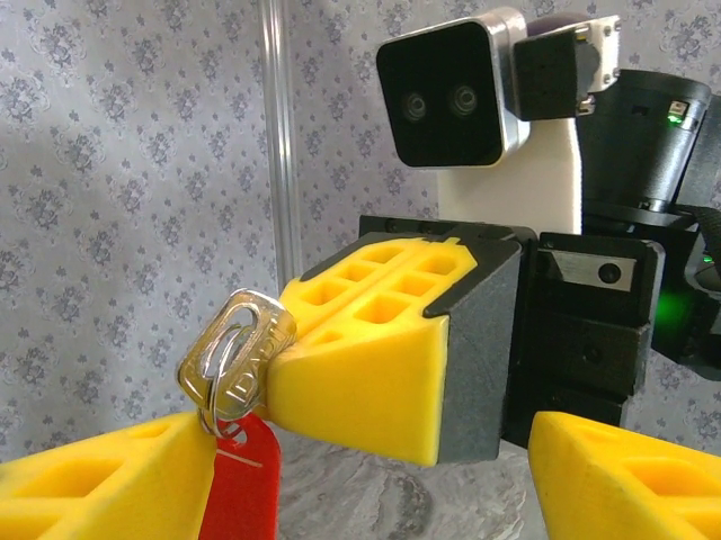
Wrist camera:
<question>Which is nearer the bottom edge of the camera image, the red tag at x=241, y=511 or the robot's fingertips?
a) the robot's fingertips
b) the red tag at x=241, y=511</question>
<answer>b</answer>
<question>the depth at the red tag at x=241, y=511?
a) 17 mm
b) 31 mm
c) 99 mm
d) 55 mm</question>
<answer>c</answer>
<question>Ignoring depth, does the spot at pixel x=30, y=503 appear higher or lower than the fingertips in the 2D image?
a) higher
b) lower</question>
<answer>b</answer>
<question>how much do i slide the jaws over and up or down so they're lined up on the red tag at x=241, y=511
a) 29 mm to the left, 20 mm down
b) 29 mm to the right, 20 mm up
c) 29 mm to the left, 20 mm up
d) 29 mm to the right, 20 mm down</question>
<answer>a</answer>
